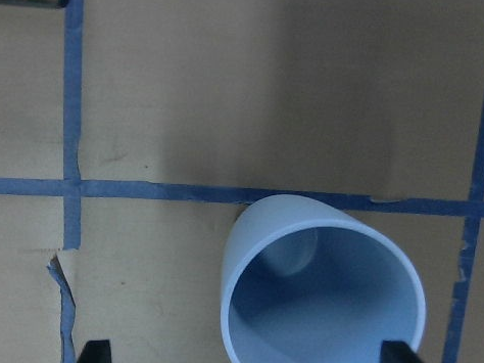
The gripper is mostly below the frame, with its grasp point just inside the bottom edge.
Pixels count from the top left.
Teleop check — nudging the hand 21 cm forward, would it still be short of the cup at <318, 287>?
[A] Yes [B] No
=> [B] No
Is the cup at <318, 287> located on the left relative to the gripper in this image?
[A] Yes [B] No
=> [B] No
